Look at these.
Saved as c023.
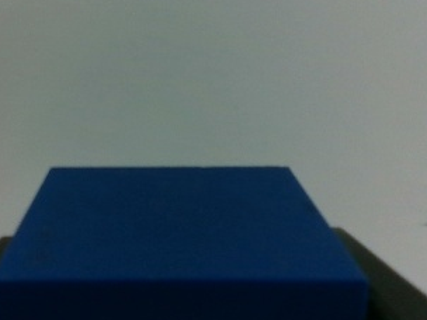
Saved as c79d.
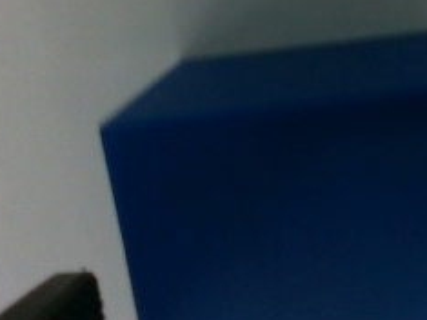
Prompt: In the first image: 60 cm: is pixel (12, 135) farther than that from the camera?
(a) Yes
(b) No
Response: b

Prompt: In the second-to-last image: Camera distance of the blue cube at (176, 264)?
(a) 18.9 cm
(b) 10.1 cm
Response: b

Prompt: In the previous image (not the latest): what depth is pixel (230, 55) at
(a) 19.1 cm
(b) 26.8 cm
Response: b

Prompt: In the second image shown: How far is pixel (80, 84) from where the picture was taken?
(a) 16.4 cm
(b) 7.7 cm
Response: a

